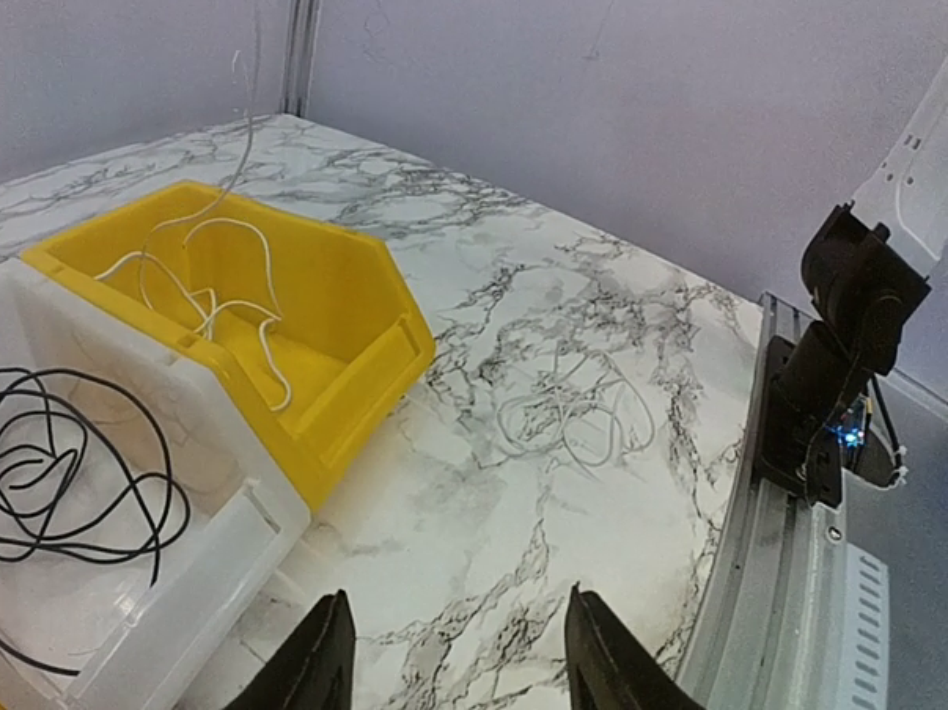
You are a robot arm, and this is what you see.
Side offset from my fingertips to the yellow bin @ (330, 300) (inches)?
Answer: left: 2.6 inches
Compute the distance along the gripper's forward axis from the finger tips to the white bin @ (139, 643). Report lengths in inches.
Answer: approx. 0.3 inches
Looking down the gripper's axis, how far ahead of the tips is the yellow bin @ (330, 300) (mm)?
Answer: approx. 197 millimetres
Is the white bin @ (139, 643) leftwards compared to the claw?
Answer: yes
